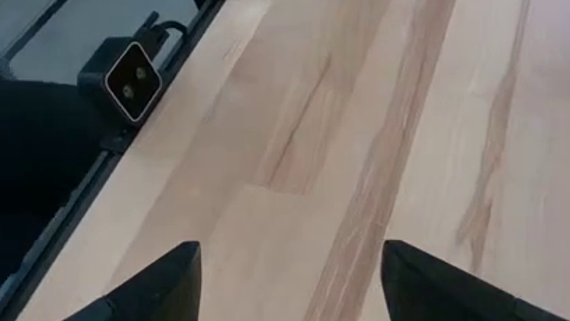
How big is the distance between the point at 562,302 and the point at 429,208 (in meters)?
0.071

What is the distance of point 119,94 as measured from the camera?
0.296 metres

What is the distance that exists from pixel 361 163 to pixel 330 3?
0.514ft

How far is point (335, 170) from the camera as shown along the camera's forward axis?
0.887 feet

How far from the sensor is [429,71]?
0.303 metres

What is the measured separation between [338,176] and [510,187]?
3.51 inches

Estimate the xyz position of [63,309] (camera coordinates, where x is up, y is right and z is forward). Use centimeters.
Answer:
(-8.6, -12.8, 24.6)

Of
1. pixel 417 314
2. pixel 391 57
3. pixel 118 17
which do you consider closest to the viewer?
pixel 417 314

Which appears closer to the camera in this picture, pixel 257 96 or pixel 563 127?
pixel 563 127

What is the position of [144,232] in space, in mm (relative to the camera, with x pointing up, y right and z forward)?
(-44, -86, 268)

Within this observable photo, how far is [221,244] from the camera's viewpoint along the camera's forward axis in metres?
0.254

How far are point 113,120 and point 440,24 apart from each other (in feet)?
0.776

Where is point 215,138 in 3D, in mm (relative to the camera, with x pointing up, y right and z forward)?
(14, -47, 302)

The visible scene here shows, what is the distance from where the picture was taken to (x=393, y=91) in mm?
299

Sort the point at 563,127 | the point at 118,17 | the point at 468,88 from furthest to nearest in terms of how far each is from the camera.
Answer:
1. the point at 118,17
2. the point at 468,88
3. the point at 563,127

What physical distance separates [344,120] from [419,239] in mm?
92

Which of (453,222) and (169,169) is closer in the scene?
(453,222)

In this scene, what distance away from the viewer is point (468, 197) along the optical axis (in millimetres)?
246

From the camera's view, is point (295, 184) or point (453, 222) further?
point (295, 184)

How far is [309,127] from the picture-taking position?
0.293m

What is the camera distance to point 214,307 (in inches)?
9.15

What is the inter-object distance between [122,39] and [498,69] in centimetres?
24.3

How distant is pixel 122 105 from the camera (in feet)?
0.981
